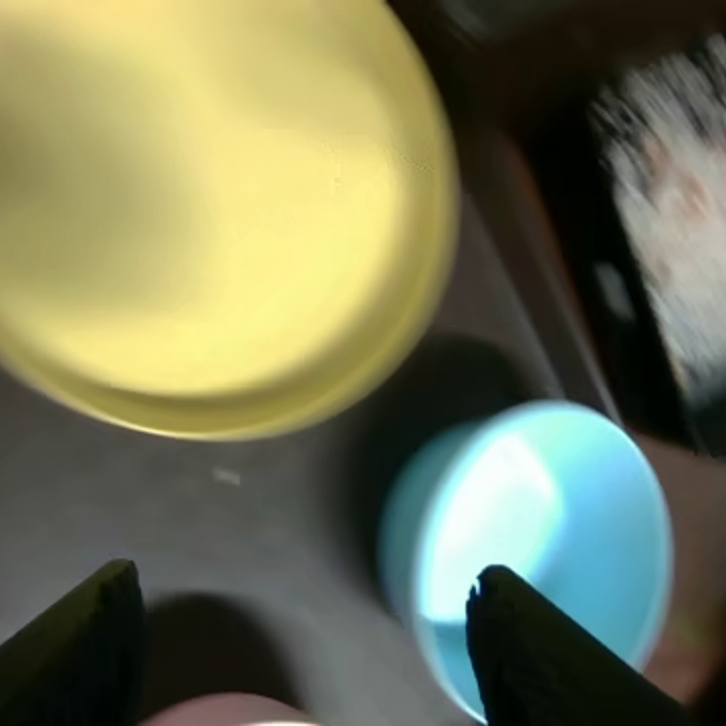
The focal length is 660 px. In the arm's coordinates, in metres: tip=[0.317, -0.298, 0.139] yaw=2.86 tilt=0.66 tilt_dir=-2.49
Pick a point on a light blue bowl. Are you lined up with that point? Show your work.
Light blue bowl: at (527, 495)
Where the gripper would land if lowered straight down: (131, 481)
Error right in the image ~ 0.168 m
Error up in the image ~ -0.012 m
Image right, in the arm's axes = (cos(yaw), sin(yaw)) = (cos(2.86), sin(2.86)) = (-0.961, 0.278)
Image up, in the arm's axes = (-sin(yaw), cos(yaw)) = (-0.278, -0.961)
Move = error right * image right + error up * image up = 0.168 * (-0.961, 0.278) + (-0.012) * (-0.278, -0.961) = (-0.158, 0.058) m
Target = tip + move = (0.317, -0.298) + (-0.158, 0.058) = (0.159, -0.240) m
Length of the move = sqrt((-0.158)**2 + 0.058**2) = 0.168 m
Lined up (within 0.02 m)? 0.168 >= 0.02, so no
